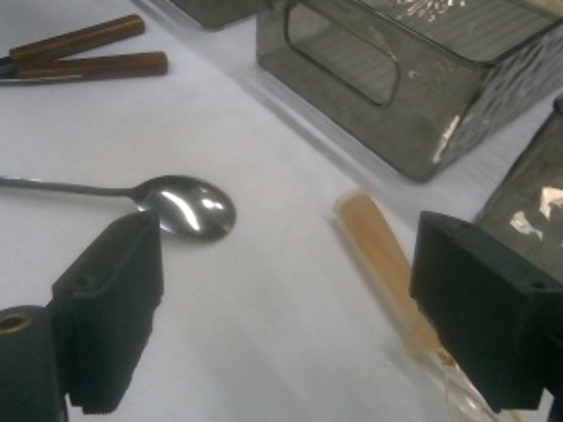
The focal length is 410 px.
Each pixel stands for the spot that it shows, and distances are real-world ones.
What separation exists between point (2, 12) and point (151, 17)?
0.121 metres

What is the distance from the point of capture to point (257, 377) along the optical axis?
0.162 meters

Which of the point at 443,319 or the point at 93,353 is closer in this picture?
the point at 93,353

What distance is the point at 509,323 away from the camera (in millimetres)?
73

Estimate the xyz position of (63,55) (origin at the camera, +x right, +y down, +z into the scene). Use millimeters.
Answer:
(-155, -111, 277)

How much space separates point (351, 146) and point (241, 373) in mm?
146

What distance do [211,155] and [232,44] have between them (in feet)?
0.386

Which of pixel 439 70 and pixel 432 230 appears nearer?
pixel 432 230

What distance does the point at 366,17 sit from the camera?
19.8cm

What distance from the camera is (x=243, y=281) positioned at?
7.38 inches

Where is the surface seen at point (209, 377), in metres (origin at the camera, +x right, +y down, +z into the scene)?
(-0.029, 0.066, 0.160)

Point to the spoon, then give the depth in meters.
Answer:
[176,204], 0.199 meters

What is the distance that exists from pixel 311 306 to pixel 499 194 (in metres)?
0.102

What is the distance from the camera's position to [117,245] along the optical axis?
7.9 centimetres

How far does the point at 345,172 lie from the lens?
0.235 metres

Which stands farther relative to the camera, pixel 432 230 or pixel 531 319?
pixel 432 230

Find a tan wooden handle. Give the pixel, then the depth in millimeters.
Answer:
(379, 253), 190 millimeters

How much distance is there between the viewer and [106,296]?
0.065 metres

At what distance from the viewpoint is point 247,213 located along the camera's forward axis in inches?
8.31
